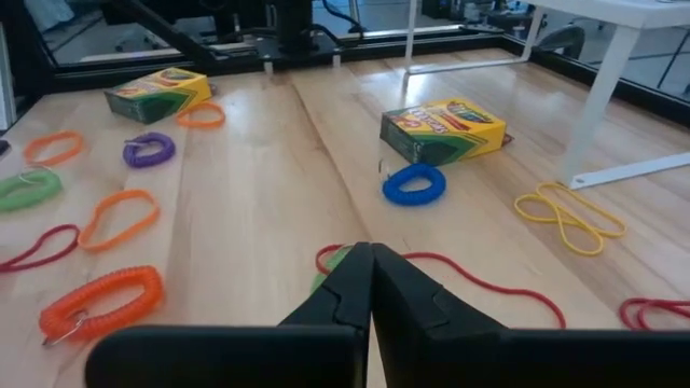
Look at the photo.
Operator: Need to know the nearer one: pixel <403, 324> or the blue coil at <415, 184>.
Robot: I'd say pixel <403, 324>.
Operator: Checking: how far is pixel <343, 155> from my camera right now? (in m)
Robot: Pixel <343, 155> sits about 0.338 metres away.
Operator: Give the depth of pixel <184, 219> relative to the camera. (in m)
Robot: It's roughly 0.267 metres from the lens.
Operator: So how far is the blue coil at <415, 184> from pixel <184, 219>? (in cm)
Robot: Around 18.8 centimetres.
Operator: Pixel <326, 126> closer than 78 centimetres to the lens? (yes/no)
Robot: Yes
